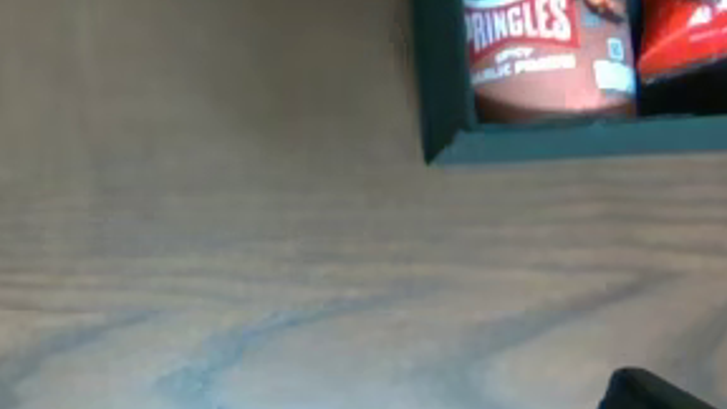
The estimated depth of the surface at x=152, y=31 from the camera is 37.3 cm.
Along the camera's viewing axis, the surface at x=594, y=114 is 31.3 cm out.
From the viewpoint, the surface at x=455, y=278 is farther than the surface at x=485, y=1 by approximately 5.0 cm.
